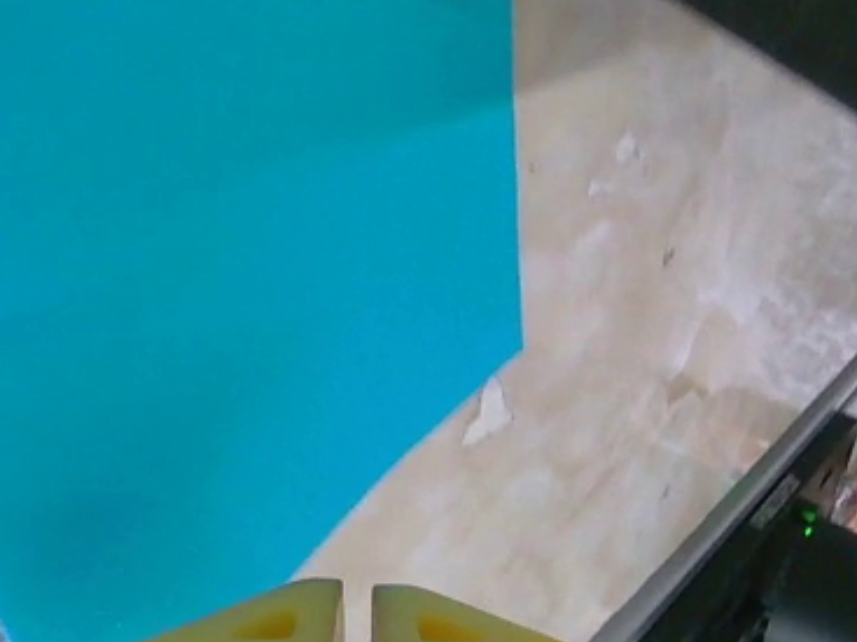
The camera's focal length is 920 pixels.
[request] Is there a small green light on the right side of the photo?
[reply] Yes, there is.
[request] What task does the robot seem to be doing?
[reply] Unclear; it isn't holding anything visible.
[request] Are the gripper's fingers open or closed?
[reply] The fingers look almost closed, with a narrow gap between them.
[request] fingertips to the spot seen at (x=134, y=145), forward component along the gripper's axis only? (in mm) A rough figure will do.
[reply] 20
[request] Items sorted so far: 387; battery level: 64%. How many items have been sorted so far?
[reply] 387 items
